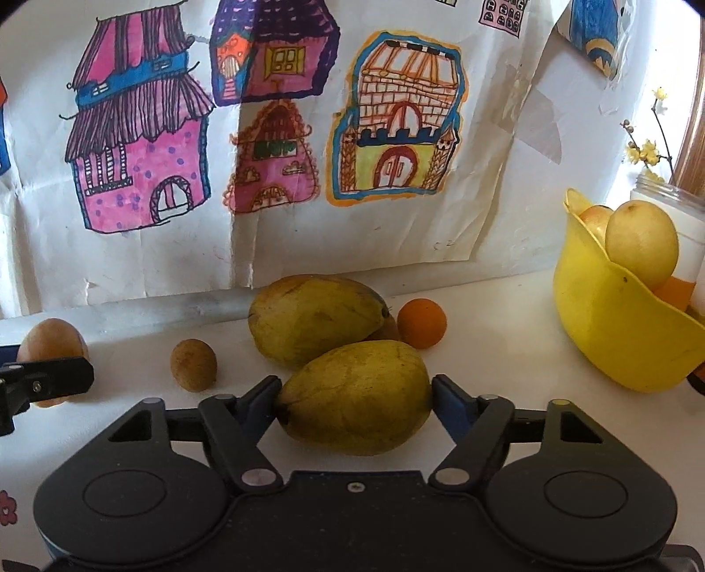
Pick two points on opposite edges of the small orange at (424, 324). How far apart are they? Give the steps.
Actual size ~ 3.3 cm
Edge pixels: (399, 310), (444, 336)
Size in the image = sqrt((444 - 399)**2 + (336 - 310)**2) = 52 px
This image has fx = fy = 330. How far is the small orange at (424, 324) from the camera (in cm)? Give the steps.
Depth = focal length * actual size / size in the image = 330 * 3.3 / 52 = 20.9 cm
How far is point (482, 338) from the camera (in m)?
0.23
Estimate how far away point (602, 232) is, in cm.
18.1
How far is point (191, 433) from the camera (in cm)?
7.9
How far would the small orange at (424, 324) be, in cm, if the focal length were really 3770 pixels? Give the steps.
Depth = focal length * actual size / size in the image = 3770 * 3.3 / 52 = 239.2 cm
